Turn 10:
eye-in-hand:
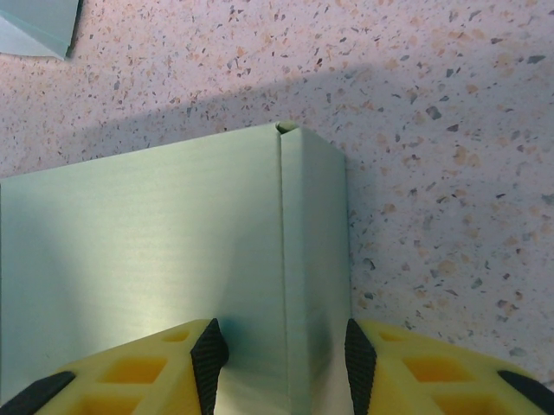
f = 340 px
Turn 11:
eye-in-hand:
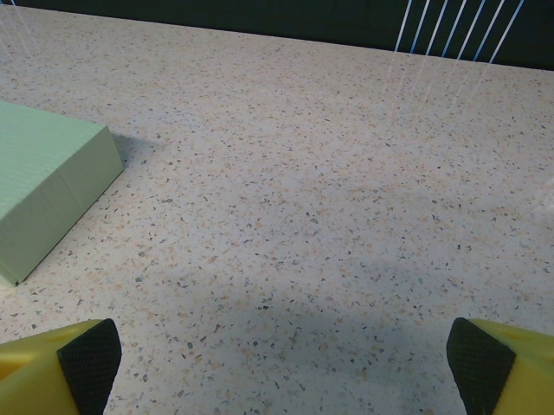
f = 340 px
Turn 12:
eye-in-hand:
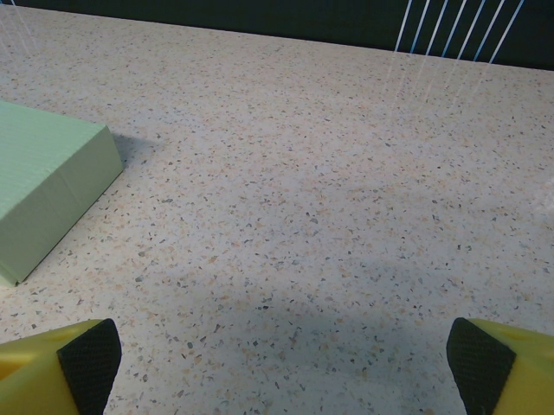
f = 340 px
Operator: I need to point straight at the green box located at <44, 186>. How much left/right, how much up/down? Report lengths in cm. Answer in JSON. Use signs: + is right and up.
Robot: {"right_cm": -13.5, "up_cm": 0.0}
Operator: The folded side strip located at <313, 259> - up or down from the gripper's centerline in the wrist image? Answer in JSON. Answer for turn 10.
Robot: {"value": "up"}
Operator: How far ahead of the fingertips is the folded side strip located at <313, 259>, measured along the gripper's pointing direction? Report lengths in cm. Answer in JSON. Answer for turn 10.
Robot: {"value_cm": 0.6}
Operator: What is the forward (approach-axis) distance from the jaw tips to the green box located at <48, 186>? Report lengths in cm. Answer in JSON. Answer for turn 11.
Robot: {"value_cm": 11.2}
